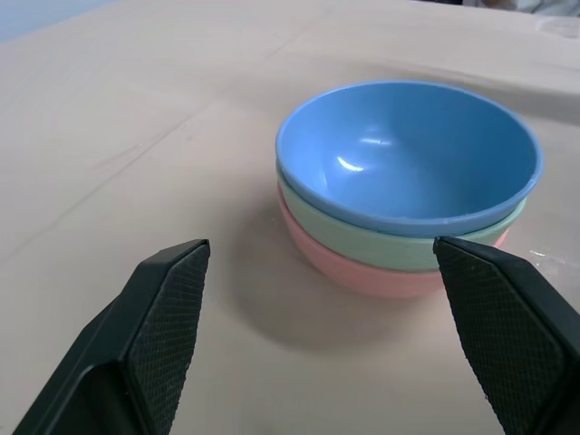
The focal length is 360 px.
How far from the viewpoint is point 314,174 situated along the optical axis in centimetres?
23.2

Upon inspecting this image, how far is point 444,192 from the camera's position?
9.28 inches

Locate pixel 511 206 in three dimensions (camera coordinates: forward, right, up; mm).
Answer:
(157, 98, 6)

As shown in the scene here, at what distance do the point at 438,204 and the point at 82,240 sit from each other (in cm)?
24.9

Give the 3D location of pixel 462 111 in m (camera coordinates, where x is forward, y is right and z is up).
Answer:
(0.227, 0.110, 0.069)

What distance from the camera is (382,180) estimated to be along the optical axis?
25.2cm

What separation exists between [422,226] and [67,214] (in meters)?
0.26

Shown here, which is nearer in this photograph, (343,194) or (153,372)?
(153,372)

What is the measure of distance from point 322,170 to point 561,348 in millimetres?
190

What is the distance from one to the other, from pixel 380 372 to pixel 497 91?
369 mm

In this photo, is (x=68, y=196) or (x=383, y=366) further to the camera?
(x=68, y=196)

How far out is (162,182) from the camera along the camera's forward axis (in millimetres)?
298

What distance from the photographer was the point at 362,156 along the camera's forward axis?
0.26 meters

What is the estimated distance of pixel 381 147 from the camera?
10.07 inches

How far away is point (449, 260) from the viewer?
95 millimetres

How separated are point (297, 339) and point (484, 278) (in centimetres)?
13.9

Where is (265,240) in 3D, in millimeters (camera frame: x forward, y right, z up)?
(248, -17, -15)

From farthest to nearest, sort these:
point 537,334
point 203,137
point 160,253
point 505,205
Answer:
point 203,137
point 505,205
point 160,253
point 537,334

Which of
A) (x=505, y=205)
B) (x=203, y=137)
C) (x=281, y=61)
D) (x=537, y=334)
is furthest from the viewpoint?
(x=281, y=61)

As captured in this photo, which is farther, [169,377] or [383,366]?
[383,366]

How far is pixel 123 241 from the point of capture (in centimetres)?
25.5

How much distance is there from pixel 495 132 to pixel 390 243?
0.12 meters

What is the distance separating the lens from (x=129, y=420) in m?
0.06
